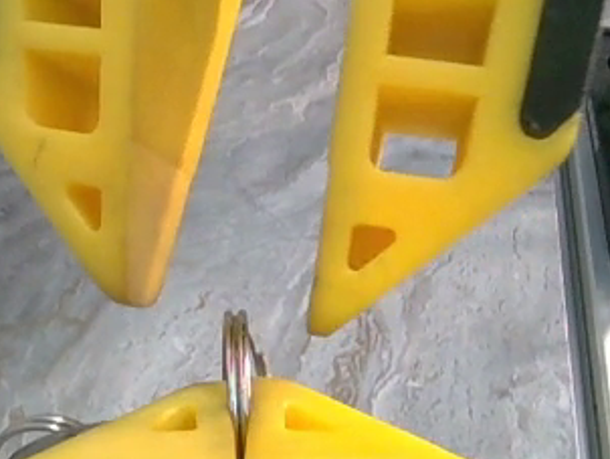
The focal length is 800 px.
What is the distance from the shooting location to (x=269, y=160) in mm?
401

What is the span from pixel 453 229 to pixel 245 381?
0.029m

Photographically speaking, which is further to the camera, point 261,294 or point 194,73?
point 261,294

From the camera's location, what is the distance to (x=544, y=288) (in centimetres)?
35.6

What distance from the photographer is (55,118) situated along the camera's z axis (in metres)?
0.101

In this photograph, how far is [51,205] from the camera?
99mm

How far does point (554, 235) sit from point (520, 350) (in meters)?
0.072

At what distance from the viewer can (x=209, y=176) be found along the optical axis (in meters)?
0.388

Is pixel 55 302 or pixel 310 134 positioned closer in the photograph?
pixel 55 302

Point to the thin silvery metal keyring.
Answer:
(237, 356)

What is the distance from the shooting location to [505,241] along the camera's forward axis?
1.226 ft

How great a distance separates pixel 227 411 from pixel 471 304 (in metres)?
0.272

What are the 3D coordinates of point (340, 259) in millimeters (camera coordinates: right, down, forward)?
(4, 3, 94)

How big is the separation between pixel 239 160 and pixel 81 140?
30.4cm

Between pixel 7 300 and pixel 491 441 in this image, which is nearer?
pixel 491 441

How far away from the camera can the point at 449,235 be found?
92mm

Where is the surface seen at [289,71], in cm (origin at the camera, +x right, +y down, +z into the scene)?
(-0.9, -9.2, 45.6)

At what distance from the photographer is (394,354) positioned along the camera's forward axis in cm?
32.4
